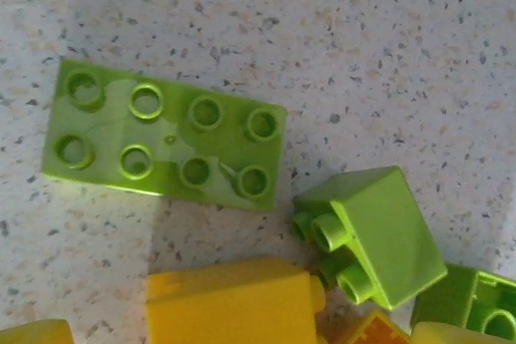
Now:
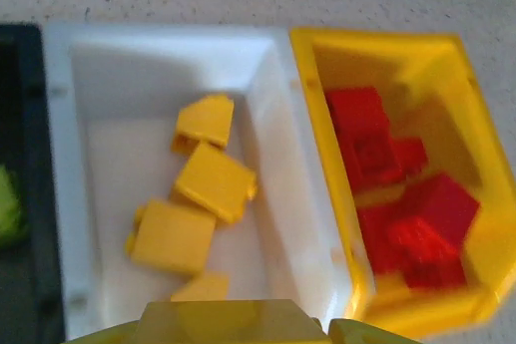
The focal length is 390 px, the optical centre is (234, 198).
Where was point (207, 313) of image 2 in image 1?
moved
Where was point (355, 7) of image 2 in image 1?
out of view
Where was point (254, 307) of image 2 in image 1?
moved
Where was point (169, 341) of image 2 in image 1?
moved
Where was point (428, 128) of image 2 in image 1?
out of view
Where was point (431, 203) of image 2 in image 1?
out of view
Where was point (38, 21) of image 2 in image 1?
out of view
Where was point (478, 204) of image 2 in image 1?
out of view
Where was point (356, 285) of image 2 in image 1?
out of view
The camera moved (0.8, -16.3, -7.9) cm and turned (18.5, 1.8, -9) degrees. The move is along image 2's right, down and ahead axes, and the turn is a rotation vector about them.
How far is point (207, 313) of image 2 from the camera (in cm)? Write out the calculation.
Same point in image 1: it moved, so can't triangulate
Depth ≈ 8.5 cm
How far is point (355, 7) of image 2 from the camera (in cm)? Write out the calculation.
Same point in image 1: out of view, so can't triangulate
Depth ≈ 33.6 cm
